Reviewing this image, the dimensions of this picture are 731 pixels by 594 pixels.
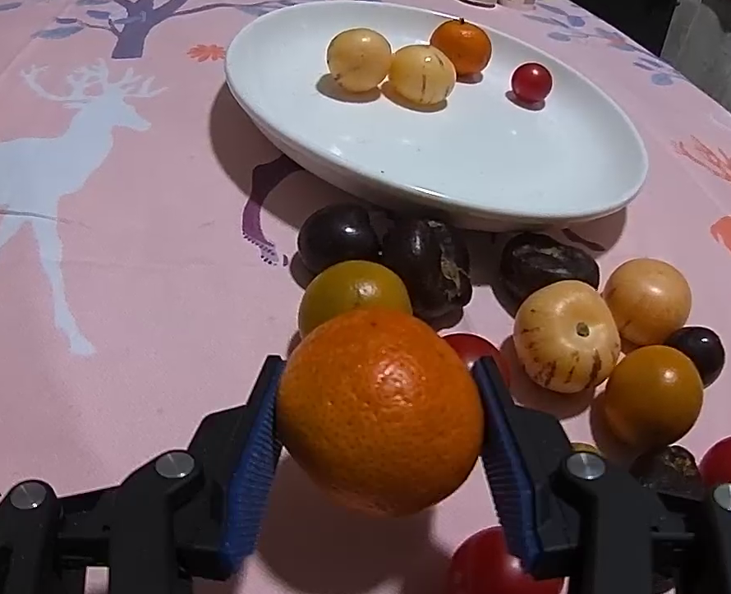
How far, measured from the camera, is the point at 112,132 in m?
0.238

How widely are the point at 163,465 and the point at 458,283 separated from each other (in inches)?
5.17

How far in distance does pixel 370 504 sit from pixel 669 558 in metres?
0.057

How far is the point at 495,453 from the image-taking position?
0.095 m

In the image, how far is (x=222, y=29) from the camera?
0.354 meters

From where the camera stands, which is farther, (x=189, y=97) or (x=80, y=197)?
(x=189, y=97)

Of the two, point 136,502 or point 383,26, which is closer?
point 136,502

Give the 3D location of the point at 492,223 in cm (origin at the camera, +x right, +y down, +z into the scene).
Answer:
(5.2, -3.0, 20.1)

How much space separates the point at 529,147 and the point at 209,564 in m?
0.288

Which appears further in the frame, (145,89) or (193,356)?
(145,89)

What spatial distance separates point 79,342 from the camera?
15.4cm

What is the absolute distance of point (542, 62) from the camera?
1.127ft

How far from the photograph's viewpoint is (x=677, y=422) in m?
0.147

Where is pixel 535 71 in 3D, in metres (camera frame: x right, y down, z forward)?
(0.120, -0.157, 0.316)

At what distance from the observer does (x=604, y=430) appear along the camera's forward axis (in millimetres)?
168

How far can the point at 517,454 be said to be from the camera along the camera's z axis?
8.6 centimetres

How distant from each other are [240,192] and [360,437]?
16.4 cm

